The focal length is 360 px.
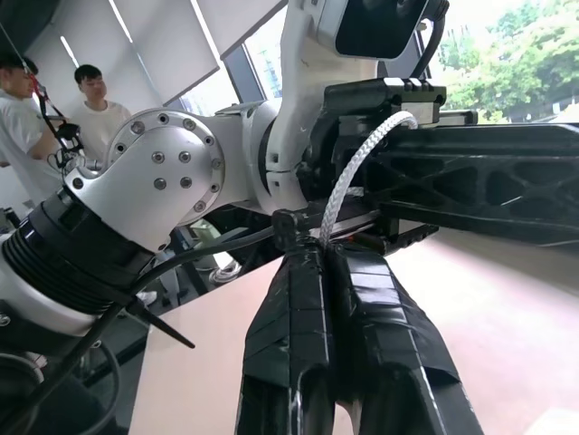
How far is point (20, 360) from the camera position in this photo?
7.00 inches

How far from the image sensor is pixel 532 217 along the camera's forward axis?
7.7 centimetres

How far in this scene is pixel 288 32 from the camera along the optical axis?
0.13 m

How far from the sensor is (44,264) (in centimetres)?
16.6

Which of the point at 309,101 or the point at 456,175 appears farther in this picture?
the point at 309,101

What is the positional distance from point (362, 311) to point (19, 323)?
17.9cm

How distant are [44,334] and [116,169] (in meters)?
0.09

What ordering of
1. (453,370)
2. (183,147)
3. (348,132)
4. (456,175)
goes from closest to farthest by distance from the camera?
1. (453,370)
2. (456,175)
3. (348,132)
4. (183,147)

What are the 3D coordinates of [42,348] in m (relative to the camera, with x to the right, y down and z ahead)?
(-0.120, 0.065, 0.179)

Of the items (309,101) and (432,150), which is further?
(309,101)

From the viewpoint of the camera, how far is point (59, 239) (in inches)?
6.54

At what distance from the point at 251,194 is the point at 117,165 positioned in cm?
6.8

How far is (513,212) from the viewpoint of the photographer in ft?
0.26

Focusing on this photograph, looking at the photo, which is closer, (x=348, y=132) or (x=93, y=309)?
(x=348, y=132)

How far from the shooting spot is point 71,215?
16.8cm

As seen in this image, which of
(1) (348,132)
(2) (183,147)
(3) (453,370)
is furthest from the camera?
(2) (183,147)

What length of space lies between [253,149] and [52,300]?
0.12m

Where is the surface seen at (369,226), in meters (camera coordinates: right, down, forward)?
(0.029, 0.002, 0.116)

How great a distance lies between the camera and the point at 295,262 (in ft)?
0.25

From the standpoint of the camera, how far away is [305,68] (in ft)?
0.44

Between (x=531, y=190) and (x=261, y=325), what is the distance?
0.07 meters

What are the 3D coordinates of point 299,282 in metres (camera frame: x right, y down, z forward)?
(0.004, 0.012, 0.069)

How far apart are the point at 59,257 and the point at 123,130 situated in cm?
6.7
